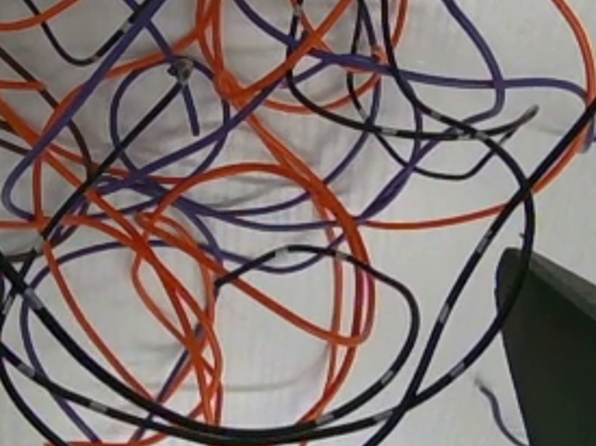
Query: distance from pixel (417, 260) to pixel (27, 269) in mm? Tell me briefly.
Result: Looks like 111 millimetres.
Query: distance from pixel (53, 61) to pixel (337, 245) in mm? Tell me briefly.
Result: Looks like 93 millimetres.
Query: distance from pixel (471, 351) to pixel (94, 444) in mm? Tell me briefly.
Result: Looks like 117 millimetres.
